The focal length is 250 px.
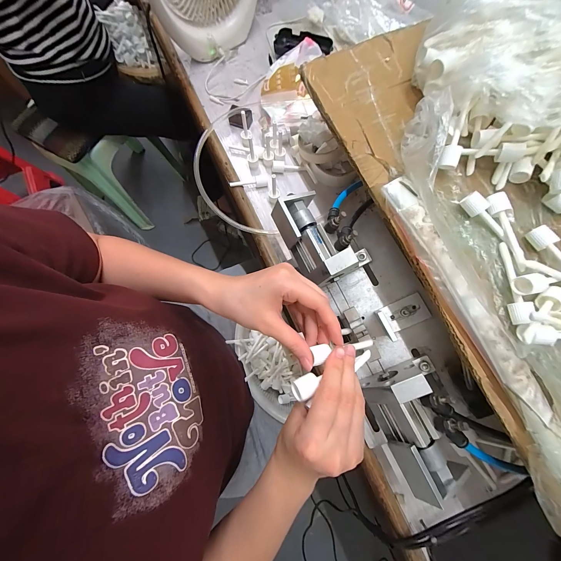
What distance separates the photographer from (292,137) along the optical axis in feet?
1.454

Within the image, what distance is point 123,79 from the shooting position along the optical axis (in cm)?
73.7

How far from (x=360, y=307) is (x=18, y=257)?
347mm

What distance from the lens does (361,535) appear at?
3.183ft

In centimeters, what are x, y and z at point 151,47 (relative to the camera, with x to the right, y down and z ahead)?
(-36.2, -65.6, 70.3)

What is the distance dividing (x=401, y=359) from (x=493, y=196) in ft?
0.697

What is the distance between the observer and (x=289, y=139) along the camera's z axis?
17.69 inches

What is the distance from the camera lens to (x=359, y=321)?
1.058ft

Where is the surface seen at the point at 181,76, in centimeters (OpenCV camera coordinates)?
(-18.9, -39.0, 47.9)

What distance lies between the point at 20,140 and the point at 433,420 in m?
1.719

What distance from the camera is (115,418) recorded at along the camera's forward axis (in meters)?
0.189

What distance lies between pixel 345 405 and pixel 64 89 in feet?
3.040

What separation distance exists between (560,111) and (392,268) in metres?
0.202

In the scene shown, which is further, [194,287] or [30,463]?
[194,287]

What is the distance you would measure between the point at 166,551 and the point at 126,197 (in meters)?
1.087

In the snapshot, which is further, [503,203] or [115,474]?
[503,203]

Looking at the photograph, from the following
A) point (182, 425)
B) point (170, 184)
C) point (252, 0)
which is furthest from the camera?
point (170, 184)

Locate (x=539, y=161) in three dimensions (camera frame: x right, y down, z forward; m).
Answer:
(0.270, -0.124, 0.260)

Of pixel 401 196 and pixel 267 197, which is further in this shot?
pixel 267 197

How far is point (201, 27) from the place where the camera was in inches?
18.43

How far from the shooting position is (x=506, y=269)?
0.249 m

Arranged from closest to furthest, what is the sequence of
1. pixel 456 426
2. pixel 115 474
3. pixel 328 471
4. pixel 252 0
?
pixel 115 474 < pixel 328 471 < pixel 456 426 < pixel 252 0

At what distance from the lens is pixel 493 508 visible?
32.1cm
